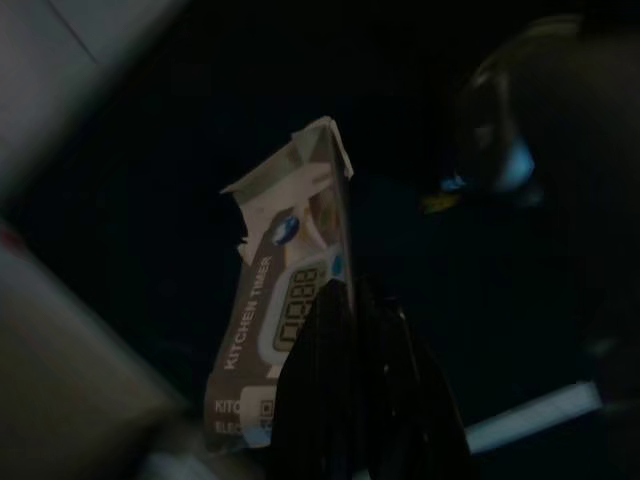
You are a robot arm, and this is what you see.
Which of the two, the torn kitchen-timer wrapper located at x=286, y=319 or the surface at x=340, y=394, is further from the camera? The torn kitchen-timer wrapper located at x=286, y=319
